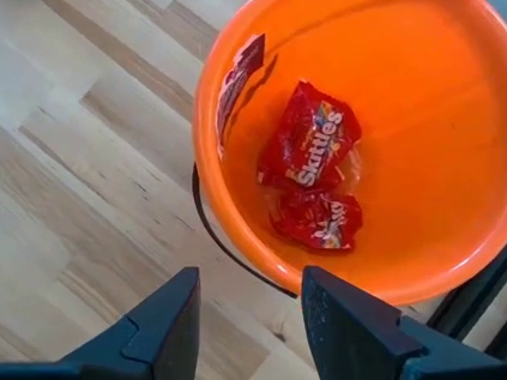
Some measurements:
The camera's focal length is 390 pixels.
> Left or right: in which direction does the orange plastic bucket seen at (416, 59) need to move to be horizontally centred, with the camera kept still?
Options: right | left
left
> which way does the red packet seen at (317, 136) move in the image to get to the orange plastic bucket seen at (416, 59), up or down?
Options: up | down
up
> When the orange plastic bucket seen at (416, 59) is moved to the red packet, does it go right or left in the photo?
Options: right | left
left
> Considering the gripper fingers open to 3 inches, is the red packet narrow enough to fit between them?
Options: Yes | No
Yes
